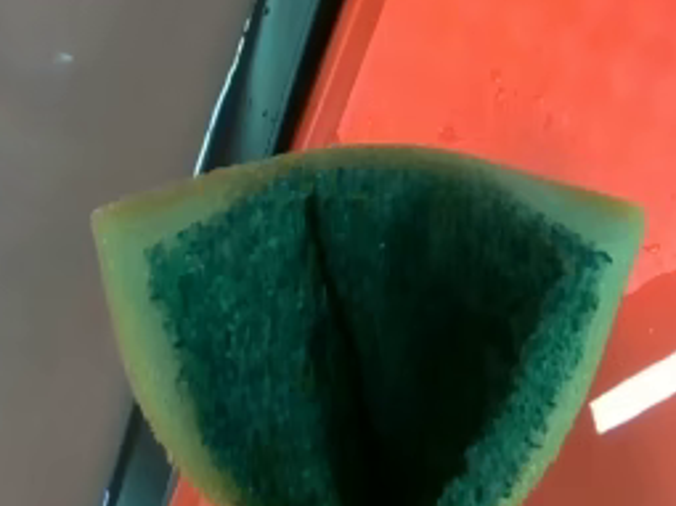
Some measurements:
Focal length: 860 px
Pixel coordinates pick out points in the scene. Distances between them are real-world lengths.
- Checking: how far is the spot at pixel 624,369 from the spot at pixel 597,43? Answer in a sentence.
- That's roughly 3.9 inches.
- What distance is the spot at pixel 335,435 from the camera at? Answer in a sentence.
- It's 3.3 inches away.
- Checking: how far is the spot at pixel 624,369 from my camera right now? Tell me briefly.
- 10.3 inches, roughly.
